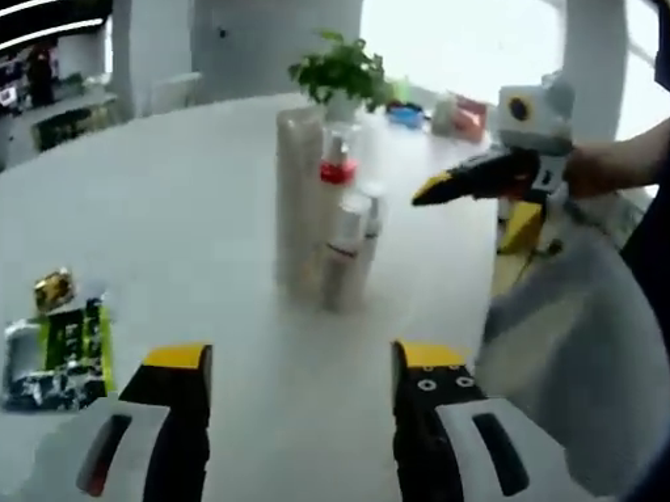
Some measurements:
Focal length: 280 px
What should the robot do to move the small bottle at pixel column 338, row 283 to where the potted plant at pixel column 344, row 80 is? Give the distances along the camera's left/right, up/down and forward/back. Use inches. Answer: Right by 4.3 inches / up by 20.8 inches / forward by 24.3 inches.
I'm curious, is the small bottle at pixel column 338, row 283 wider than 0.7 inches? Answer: Yes.
